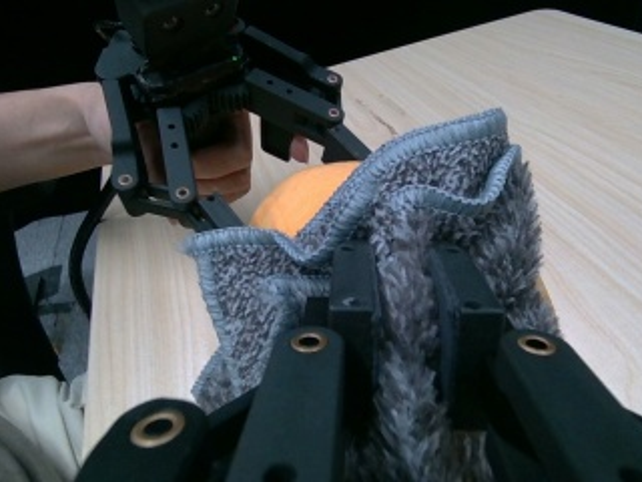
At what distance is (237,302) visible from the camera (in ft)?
0.318

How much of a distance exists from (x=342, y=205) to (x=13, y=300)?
45.6 cm

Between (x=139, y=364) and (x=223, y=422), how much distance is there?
0.203 m

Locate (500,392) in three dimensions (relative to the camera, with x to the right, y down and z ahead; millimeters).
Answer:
(27, 23, 64)

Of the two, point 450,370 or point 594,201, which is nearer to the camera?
point 450,370

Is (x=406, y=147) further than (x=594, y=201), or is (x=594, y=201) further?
(x=594, y=201)

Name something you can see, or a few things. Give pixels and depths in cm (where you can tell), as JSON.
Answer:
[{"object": "cloth", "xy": [398, 201], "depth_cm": 8.9}, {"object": "orange ball", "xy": [305, 197]}]

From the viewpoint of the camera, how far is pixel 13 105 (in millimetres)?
280

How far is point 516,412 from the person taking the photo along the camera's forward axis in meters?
0.059

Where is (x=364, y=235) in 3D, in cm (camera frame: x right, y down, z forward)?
(0.9, -0.1, 9.4)

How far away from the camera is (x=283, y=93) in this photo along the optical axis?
7.96 inches

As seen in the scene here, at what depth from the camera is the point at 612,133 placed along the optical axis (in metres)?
0.337

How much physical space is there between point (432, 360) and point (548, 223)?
0.236 m

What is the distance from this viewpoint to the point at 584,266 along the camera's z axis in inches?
9.54

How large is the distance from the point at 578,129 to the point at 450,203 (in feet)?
1.101

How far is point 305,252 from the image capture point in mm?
96

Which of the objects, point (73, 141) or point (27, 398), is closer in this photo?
point (73, 141)

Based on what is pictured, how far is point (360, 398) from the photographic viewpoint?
0.075 meters
